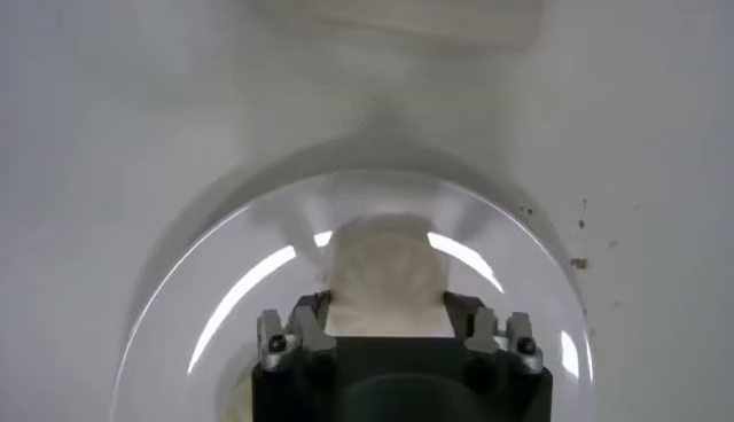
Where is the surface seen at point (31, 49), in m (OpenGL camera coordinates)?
(-0.203, 0.097, -0.224)

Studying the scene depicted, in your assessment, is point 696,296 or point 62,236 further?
point 696,296

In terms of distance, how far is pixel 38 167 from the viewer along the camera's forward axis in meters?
0.23

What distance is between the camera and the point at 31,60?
0.22 metres

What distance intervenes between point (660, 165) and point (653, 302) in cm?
10.8

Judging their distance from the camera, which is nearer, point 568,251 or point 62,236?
point 62,236

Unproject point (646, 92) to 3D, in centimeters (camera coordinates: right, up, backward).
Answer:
(20.8, 9.1, -28.1)

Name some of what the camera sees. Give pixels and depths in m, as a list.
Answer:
- plate (231,287): 0.237 m

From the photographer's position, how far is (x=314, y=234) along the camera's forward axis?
241 millimetres

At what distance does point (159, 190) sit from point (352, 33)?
161 millimetres

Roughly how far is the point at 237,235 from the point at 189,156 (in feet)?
0.20

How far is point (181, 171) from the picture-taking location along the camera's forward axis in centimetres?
24.0

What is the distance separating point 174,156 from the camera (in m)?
0.24

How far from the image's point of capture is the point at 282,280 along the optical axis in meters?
0.24

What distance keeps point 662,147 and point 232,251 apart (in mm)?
324

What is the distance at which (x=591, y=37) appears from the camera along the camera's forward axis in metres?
0.27

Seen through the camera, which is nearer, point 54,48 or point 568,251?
point 54,48

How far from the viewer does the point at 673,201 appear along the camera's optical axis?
0.29 meters
